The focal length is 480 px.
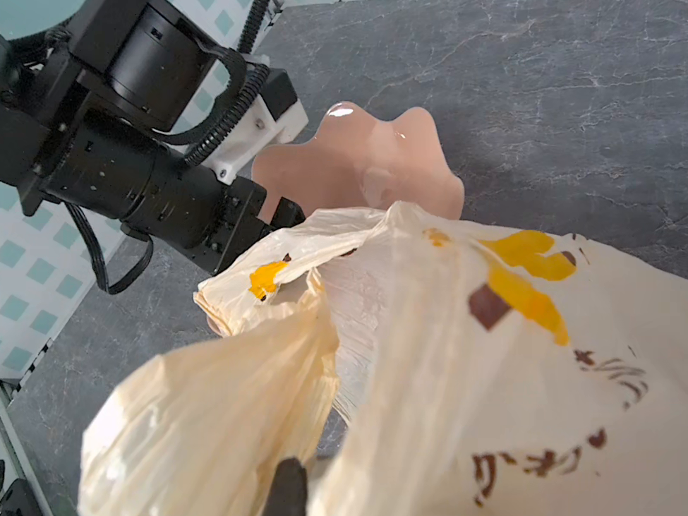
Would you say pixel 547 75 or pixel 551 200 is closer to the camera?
pixel 551 200

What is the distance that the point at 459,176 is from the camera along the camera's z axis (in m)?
0.444

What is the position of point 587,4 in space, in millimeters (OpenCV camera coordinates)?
(235, -232, 463)

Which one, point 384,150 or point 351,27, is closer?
point 384,150

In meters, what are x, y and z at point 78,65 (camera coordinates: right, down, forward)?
(-0.140, -0.095, 0.232)

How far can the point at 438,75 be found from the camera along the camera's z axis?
0.515 metres

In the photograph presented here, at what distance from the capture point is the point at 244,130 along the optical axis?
328 mm

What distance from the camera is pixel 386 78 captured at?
0.555 meters

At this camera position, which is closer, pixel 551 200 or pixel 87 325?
pixel 551 200

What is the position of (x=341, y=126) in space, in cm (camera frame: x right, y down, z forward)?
(-0.5, -12.5, 46.9)

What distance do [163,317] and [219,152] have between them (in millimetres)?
291

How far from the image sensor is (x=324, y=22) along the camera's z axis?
0.680 meters

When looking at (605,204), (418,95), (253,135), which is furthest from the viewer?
(418,95)

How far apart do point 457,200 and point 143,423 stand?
30.9cm

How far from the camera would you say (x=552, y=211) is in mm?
387

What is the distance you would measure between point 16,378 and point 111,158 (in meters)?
0.600

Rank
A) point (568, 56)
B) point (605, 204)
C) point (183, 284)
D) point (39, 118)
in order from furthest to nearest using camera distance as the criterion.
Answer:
point (183, 284) → point (568, 56) → point (605, 204) → point (39, 118)

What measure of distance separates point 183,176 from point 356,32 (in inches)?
16.87

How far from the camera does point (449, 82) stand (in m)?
0.503

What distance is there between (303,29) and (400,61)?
22.5cm

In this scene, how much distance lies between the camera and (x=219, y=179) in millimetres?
324

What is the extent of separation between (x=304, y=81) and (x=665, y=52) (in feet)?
1.328

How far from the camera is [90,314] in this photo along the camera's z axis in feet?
2.049
